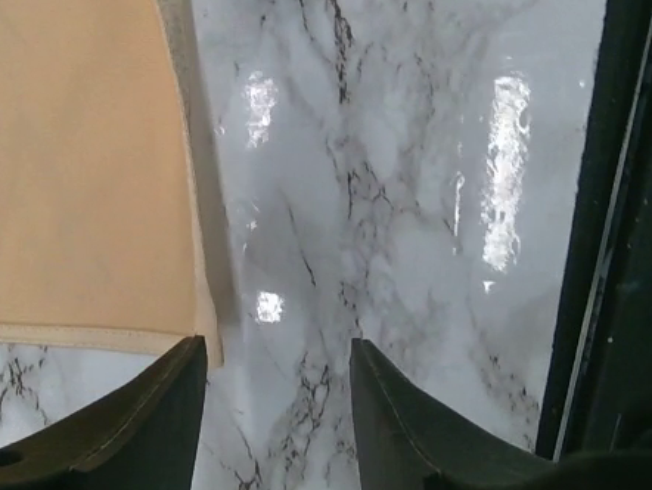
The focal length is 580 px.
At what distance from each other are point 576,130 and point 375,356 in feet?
0.288

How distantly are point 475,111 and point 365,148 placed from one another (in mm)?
32

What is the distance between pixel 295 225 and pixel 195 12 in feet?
0.215

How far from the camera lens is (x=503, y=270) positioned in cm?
17.5

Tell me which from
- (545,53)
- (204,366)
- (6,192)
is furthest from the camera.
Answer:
(6,192)

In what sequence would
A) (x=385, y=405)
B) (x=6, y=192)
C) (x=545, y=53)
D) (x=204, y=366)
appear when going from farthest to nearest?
1. (x=6, y=192)
2. (x=545, y=53)
3. (x=204, y=366)
4. (x=385, y=405)

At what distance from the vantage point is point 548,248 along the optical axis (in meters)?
0.172

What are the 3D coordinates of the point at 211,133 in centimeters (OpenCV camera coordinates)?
(-3.3, -3.2, 16.9)

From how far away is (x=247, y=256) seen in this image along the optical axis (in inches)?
7.08

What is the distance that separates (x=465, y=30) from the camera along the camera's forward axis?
0.157 m

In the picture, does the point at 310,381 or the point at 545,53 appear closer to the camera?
the point at 545,53

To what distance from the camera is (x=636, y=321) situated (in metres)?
0.177

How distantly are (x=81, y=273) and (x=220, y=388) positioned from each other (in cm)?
6.0

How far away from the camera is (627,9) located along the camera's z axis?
153mm

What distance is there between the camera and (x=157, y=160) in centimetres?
17.3

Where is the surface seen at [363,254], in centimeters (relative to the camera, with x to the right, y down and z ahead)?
(1.1, 0.3, 17.7)

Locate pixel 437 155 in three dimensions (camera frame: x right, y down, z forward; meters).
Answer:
(0.031, -0.025, 0.167)

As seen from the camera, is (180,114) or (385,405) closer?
(385,405)

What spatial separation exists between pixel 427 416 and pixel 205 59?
11.8 centimetres

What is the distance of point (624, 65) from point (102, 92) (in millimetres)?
144

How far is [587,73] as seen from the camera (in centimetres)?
15.8

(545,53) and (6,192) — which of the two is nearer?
(545,53)

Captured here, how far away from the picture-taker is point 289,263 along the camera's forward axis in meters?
0.180
